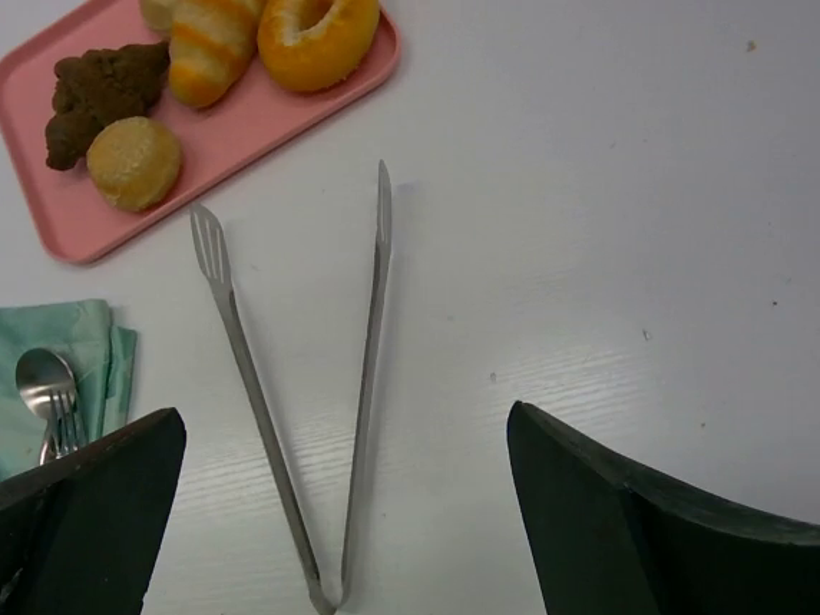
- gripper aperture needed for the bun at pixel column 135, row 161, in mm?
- About 65 millimeters.
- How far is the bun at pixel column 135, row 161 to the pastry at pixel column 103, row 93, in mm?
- About 60 millimeters.
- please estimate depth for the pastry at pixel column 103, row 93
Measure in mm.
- About 397 millimeters.
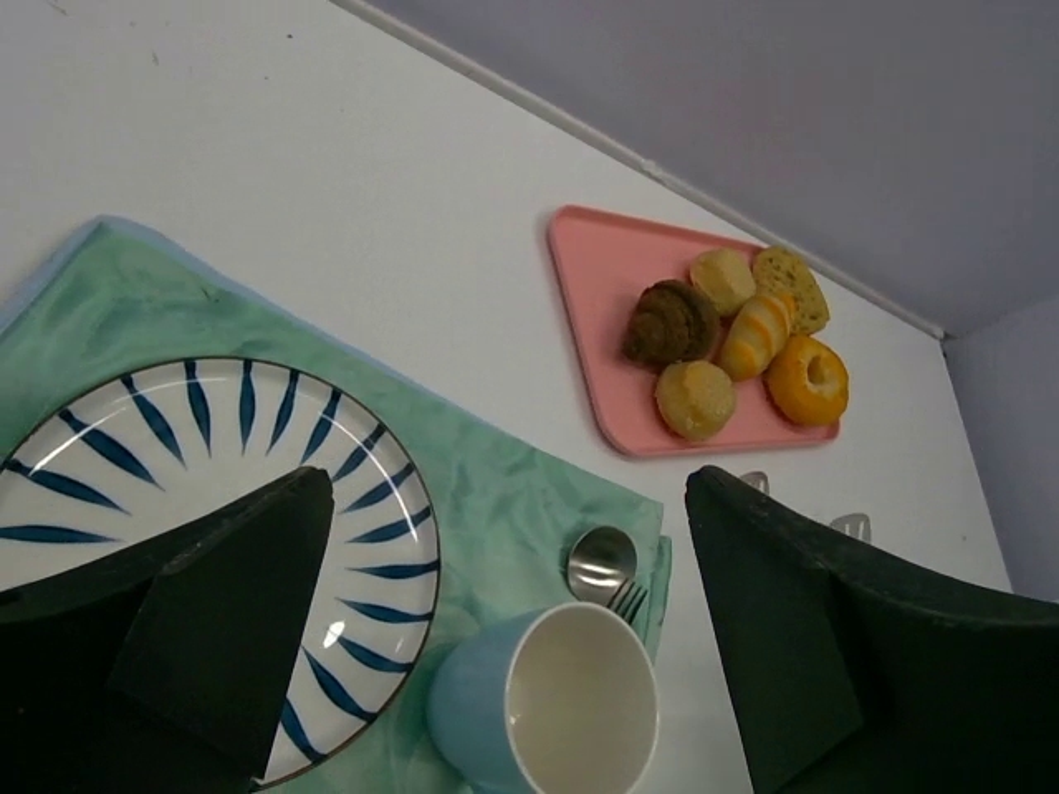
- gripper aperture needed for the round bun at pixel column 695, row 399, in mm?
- About 62 millimeters.
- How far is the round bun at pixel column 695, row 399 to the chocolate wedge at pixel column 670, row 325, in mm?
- About 61 millimeters.
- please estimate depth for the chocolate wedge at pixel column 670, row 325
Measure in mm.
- About 499 millimeters.
